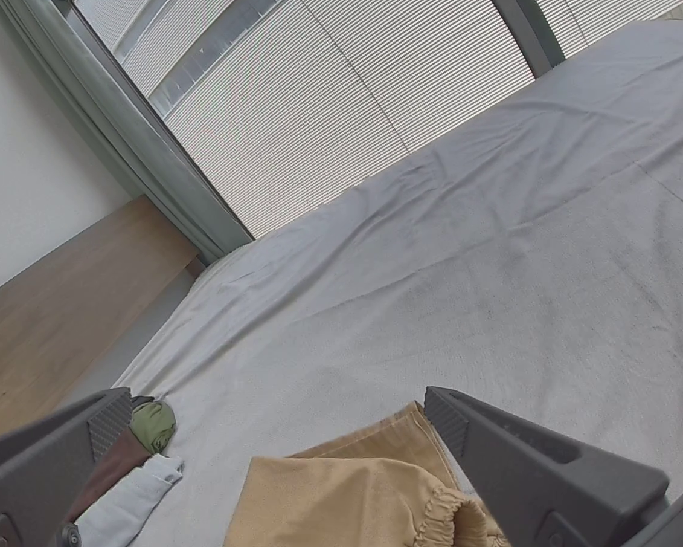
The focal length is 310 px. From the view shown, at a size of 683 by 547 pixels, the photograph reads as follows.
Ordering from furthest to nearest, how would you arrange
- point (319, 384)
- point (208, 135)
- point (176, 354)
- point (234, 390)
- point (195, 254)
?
point (195, 254)
point (208, 135)
point (176, 354)
point (234, 390)
point (319, 384)

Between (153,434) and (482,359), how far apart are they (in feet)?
1.61

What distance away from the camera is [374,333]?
424mm

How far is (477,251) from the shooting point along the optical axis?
1.402 feet

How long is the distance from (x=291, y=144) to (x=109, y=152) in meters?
0.85

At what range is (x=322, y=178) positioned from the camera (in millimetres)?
1221

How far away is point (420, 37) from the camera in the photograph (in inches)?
35.19

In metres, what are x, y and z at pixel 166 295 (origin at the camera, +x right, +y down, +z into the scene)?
(-0.709, 0.106, 1.156)

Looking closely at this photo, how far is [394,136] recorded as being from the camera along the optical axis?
3.596 ft

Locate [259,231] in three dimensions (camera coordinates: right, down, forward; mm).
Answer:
(-373, -191, 1389)

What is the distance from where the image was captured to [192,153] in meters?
1.23

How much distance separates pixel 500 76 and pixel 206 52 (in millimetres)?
1126

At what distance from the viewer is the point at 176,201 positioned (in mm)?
1201

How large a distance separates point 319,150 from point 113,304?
0.97m

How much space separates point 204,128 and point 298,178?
1.540ft

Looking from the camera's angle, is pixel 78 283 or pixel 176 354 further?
pixel 78 283

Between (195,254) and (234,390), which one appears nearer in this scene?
(234,390)

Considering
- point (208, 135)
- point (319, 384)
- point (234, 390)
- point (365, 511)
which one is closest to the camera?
point (365, 511)

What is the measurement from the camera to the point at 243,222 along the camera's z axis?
54.10 inches

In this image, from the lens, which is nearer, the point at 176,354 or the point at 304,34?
the point at 176,354

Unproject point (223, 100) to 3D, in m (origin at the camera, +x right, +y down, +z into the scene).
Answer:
(-0.462, -0.699, 1.086)

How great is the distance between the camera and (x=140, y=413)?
476 mm

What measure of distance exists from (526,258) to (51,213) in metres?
1.42
